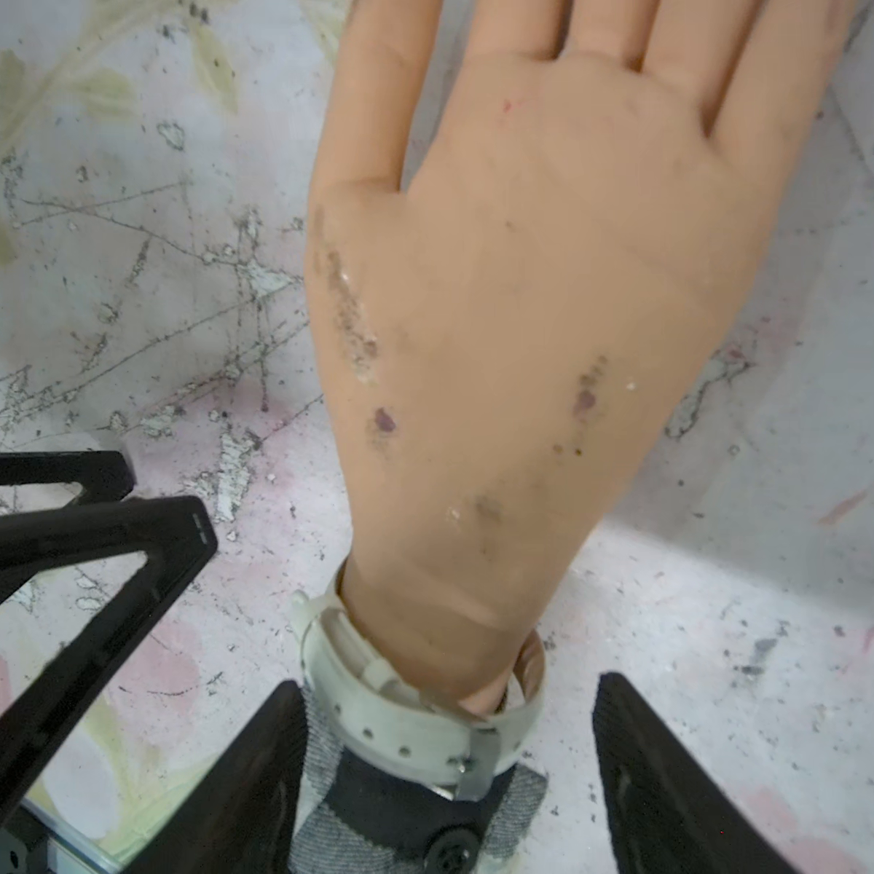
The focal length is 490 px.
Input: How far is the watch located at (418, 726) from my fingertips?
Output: My estimate: 8 millimeters.
